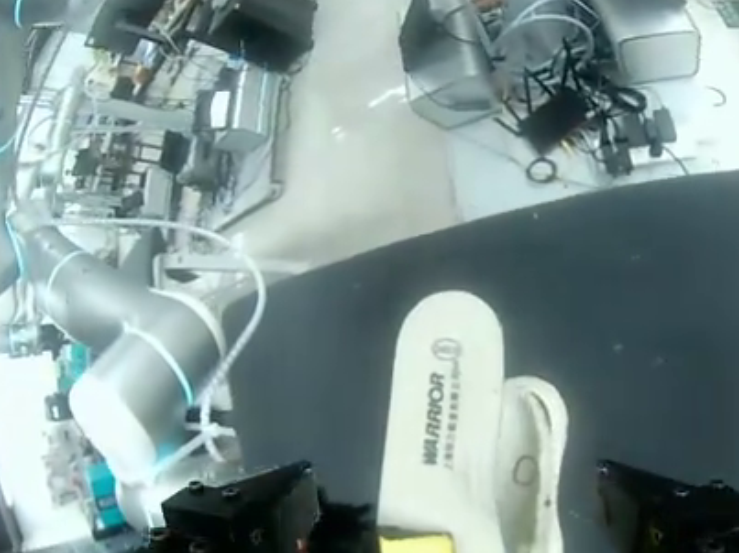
Q: What's the distance from my viewpoint to the insole at pixel 433,469? Use a full sentence.
A: In camera coordinates, the insole at pixel 433,469 has a depth of 188 millimetres.
Q: So which is further, the point at 628,151 or the point at 198,130? Use a full sentence.
A: Comparing the point at 628,151 with the point at 198,130, the object at greater depth is the point at 198,130.
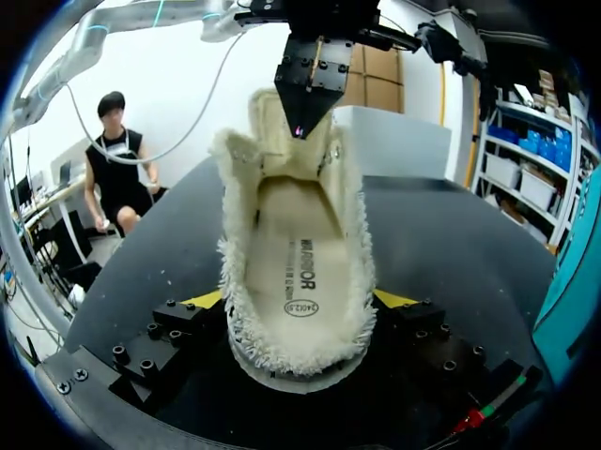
Q: What's the distance from my viewpoint to the shoe at pixel 291,234? Use a full sentence.
A: In camera coordinates, the shoe at pixel 291,234 has a depth of 150 millimetres.
Q: So which is further, the point at 375,239 or the fuzzy insole at pixel 299,271? Use a full sentence.
A: Comparing the point at 375,239 with the fuzzy insole at pixel 299,271, the object at greater depth is the point at 375,239.
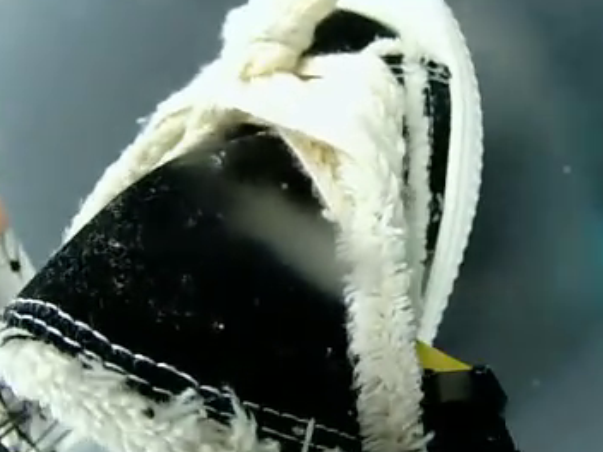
Q: What's the distance from my viewpoint to the point at 223,9? Use a full sentence.
A: In camera coordinates, the point at 223,9 has a depth of 221 millimetres.
Q: So which is further, the point at 117,103 or the point at 549,237? Use a full sentence.
A: Comparing the point at 117,103 with the point at 549,237, the object at greater depth is the point at 117,103.
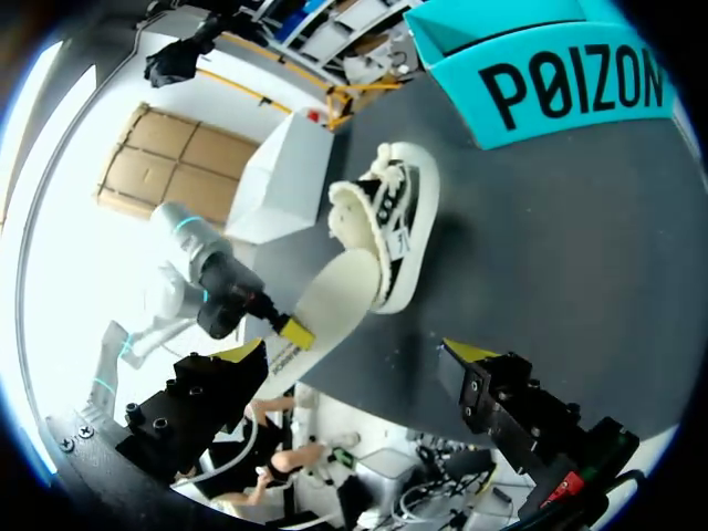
Q: What's the distance from my viewpoint to the shoe at pixel 393,221? Use a full sentence.
A: In camera coordinates, the shoe at pixel 393,221 has a depth of 276 millimetres.
Q: So which is further, the point at 446,221 or the point at 428,153? Use a full sentence.
A: Comparing the point at 446,221 with the point at 428,153, the object at greater depth is the point at 428,153.
